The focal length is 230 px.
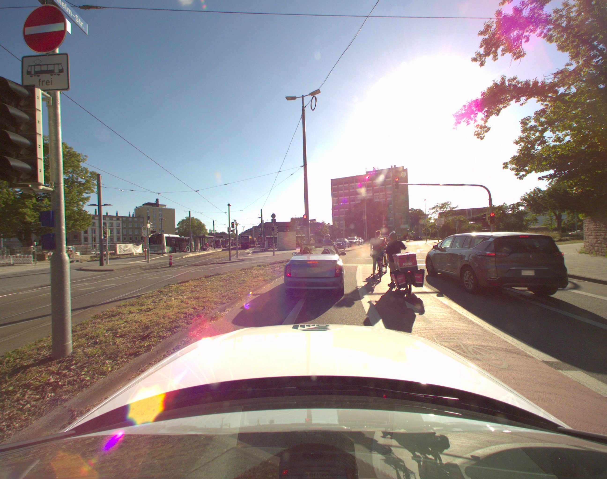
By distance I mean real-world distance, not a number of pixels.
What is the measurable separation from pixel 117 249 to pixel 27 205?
13009 mm

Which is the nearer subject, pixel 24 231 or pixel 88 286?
pixel 88 286

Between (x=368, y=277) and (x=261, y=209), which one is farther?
(x=261, y=209)

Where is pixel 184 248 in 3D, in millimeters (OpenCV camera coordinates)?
(-22581, 1937, 41778)

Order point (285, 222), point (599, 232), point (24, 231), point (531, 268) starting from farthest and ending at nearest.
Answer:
point (285, 222) > point (24, 231) > point (599, 232) > point (531, 268)

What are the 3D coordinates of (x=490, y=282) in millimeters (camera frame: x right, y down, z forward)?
(4432, 1057, 5506)

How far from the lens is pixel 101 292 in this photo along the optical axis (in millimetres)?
7718

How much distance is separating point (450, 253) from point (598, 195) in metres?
13.5

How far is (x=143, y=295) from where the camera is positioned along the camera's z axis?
6.27 meters

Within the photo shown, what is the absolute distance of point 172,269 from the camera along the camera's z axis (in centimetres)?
1482

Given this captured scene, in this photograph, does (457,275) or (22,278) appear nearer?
(457,275)

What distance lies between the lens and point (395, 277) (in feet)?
20.1

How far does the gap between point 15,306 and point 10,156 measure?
21.1ft

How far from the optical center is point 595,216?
13332 millimetres

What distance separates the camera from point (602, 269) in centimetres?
879

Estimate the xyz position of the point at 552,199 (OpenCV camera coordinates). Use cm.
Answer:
(1502, -233, 1396)

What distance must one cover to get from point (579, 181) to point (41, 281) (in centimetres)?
2883

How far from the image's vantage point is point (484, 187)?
16719mm

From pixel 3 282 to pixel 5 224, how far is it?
34699 millimetres

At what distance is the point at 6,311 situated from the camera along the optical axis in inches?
223

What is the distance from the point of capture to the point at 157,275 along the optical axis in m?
11.6

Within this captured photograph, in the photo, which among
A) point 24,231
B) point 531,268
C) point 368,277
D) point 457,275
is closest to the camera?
point 531,268

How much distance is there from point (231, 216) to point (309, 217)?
21.8 feet
